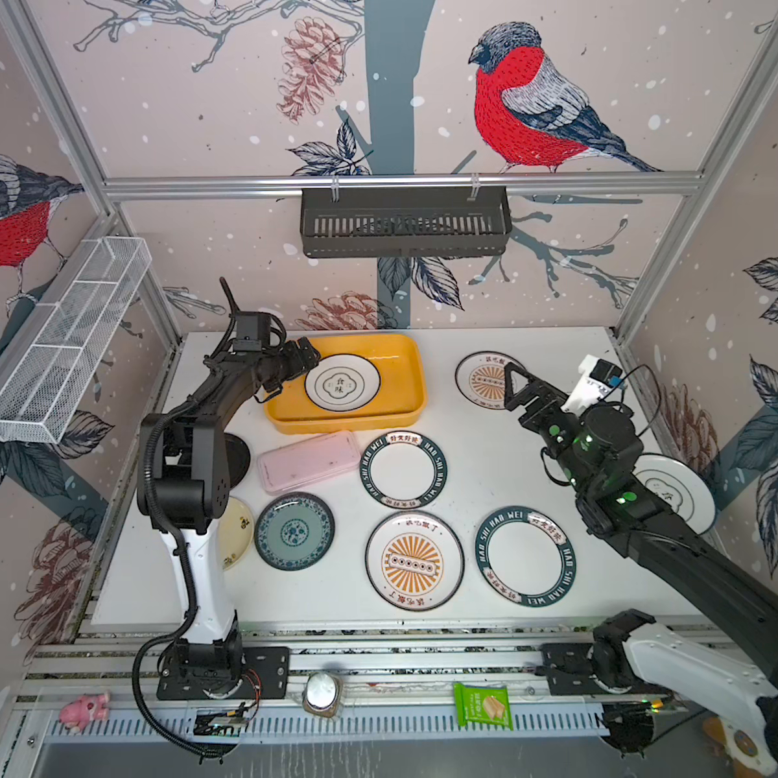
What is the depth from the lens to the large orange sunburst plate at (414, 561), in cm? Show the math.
Edge pixels: (414, 510), (414, 612)
Real size ~ 17.4 cm
Size in pixels = 612 - 510 = 102 px
Focal length ~ 470 px
Depth = focal length * real size / size in pixels = 470 * 17.4 / 102 = 80.2 cm
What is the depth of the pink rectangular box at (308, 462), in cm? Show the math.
Edge pixels: (260, 480), (357, 444)
Real size ~ 20.7 cm
Size in pixels = sqrt((357 - 260)**2 + (480 - 444)**2) = 103 px
Depth = focal length * real size / size in pixels = 470 * 20.7 / 103 = 94.5 cm
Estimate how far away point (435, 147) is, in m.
0.922
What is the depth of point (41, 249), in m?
0.814
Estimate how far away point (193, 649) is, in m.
0.643
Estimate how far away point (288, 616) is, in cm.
81.2
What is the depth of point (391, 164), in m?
0.946
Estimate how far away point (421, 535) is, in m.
0.882
